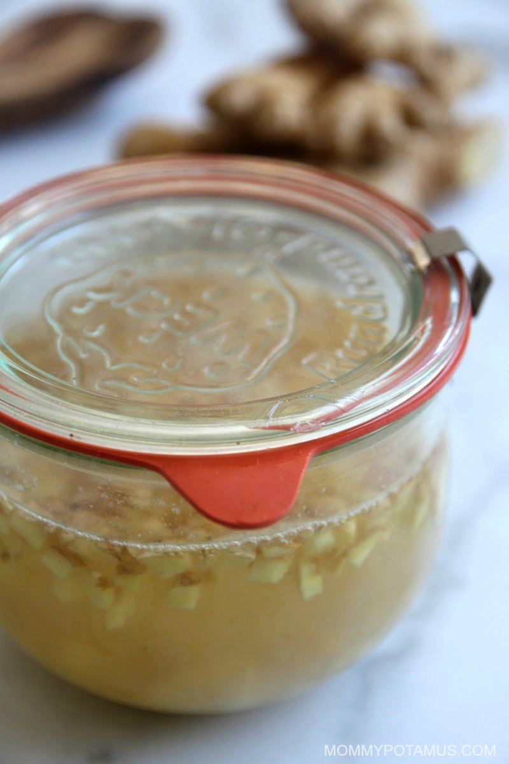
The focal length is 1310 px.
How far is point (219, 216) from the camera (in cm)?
31.8
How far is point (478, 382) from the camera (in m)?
0.386
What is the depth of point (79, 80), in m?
0.501
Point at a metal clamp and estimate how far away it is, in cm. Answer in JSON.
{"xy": [448, 249], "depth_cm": 29.0}
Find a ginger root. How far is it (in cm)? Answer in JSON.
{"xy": [389, 176], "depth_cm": 44.4}
